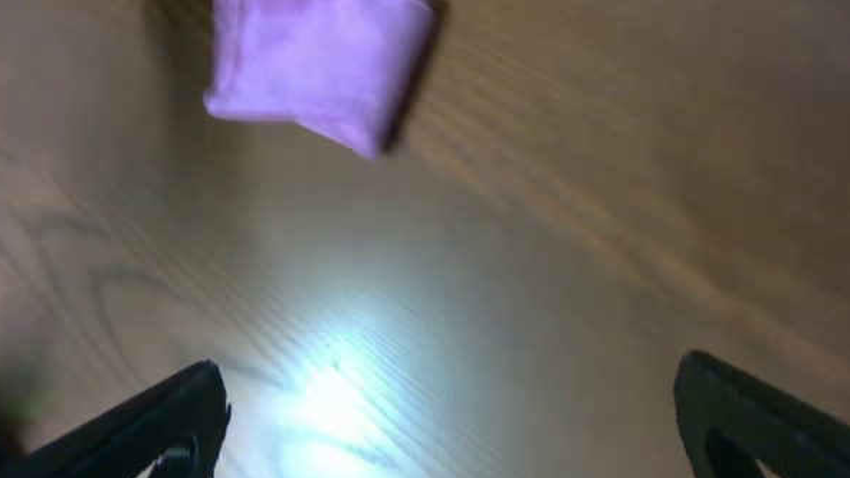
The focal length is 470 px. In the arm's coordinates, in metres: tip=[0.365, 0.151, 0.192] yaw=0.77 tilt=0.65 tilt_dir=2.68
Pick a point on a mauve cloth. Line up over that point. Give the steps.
Mauve cloth: at (324, 28)
Spot straight below the gripper: (524, 333)
Gap right in the image ≈ -0.123 m
Gap up in the image ≈ 0.200 m
Image right, in the arm's axes = (cos(yaw), sin(yaw)) = (cos(0.77), sin(0.77)) = (0.718, 0.696)
Image up, in the arm's axes = (-sin(yaw), cos(yaw)) = (-0.696, 0.718)
Move = gap right · image right + gap up · image up = -0.123 · (0.718, 0.696) + 0.200 · (-0.696, 0.718) = (-0.228, 0.058) m
Goal = tip + move = (0.365, 0.151) + (-0.228, 0.058) = (0.137, 0.209) m
Length of the move = √((-0.228)² + 0.058²) = 0.235 m
Lined up already (within 0.02 m)? 0.235 ≥ 0.02, so no
